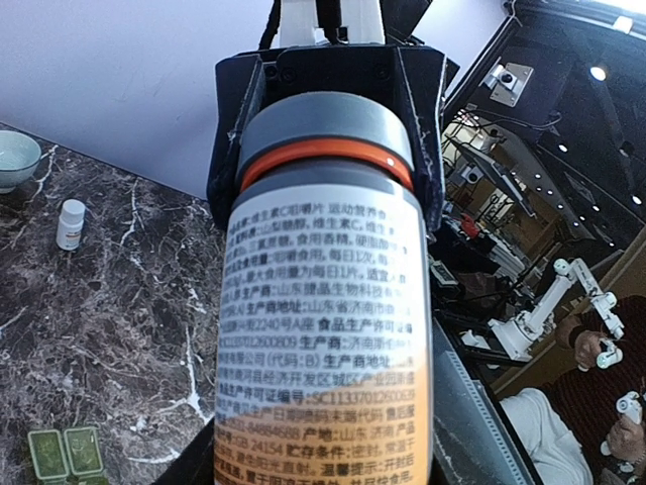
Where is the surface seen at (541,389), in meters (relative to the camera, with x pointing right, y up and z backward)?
(0.717, -0.459, -0.868)

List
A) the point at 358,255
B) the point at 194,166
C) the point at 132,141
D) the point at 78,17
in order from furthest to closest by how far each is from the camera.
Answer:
1. the point at 194,166
2. the point at 132,141
3. the point at 78,17
4. the point at 358,255

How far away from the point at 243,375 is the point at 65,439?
9.73 inches

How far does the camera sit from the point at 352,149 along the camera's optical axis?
0.245 feet

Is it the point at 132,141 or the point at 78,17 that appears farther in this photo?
the point at 132,141

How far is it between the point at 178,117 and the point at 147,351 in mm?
454

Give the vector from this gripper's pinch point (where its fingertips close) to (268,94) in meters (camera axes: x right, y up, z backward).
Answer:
(-0.020, 0.111, -0.031)

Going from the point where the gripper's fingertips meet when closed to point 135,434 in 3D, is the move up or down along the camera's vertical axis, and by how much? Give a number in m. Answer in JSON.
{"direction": "down", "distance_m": 0.121}

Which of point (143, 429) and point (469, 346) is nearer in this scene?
point (143, 429)

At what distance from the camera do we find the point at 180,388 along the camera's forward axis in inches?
12.82

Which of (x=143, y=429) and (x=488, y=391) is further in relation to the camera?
(x=488, y=391)

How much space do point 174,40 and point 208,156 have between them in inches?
9.59

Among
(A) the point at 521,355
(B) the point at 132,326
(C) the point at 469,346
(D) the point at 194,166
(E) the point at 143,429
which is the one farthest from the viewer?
(A) the point at 521,355

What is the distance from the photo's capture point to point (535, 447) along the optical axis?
2.314ft

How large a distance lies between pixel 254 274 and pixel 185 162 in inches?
26.24

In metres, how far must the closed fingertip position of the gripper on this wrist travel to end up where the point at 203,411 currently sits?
0.283

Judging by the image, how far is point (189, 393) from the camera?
32.7 cm

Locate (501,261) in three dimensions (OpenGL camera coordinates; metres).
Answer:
(2.183, -0.200, -3.662)

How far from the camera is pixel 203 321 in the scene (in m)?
0.419

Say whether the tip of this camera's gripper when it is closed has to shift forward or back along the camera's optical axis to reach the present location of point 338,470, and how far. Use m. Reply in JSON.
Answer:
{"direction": "back", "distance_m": 0.039}

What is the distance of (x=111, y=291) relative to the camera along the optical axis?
363 millimetres

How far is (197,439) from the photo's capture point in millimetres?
73

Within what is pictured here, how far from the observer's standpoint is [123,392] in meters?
0.281

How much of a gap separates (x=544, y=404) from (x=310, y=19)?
3.621ft

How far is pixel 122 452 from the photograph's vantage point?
0.235 metres

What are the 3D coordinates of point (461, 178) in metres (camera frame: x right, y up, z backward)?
(0.392, 0.175, -0.858)

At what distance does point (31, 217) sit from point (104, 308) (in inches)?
6.88
